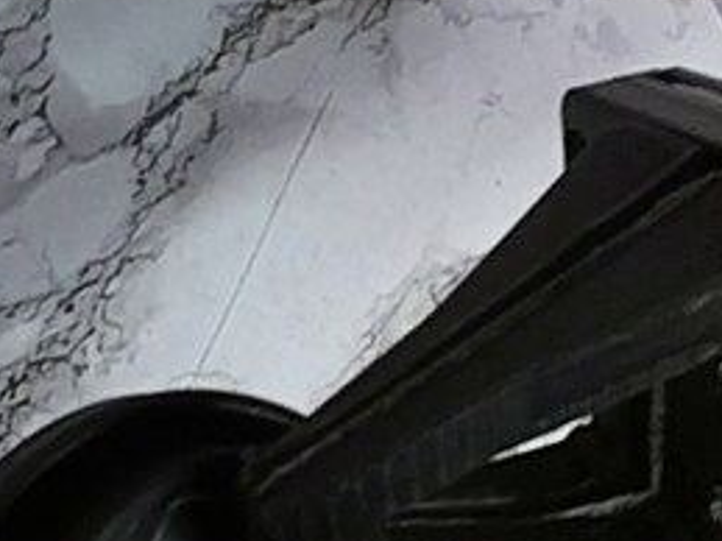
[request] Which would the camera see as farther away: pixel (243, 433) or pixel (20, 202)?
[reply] pixel (20, 202)
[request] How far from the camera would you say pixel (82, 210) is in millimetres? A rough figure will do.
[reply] 252
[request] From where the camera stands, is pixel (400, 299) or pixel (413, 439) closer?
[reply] pixel (413, 439)
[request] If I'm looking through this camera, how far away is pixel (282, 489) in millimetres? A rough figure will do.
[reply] 112
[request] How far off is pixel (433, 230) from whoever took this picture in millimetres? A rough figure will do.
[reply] 333
